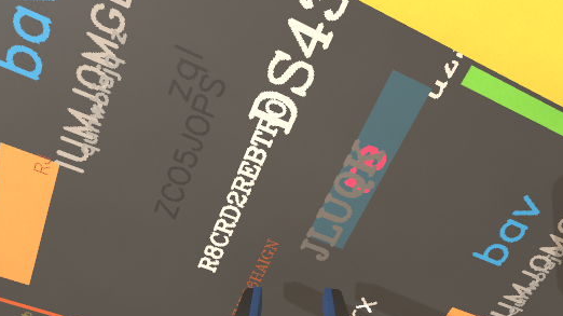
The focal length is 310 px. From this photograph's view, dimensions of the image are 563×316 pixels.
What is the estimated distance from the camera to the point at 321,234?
94mm

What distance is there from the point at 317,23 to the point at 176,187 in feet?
0.191

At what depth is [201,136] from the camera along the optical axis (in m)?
0.085

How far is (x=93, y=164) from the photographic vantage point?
0.088 metres

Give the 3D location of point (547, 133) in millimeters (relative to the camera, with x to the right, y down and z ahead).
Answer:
(75, -7, 84)

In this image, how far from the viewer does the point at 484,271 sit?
0.098 m

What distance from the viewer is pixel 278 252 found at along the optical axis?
96 millimetres

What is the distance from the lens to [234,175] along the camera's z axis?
0.089 m

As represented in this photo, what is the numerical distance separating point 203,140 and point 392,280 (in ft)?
0.241

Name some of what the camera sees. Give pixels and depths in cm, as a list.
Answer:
- book (261, 168): 8.8 cm

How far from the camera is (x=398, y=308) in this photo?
0.338 ft

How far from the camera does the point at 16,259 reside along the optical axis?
0.098 m

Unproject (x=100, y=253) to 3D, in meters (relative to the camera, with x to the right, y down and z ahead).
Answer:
(-0.054, 0.029, 0.097)
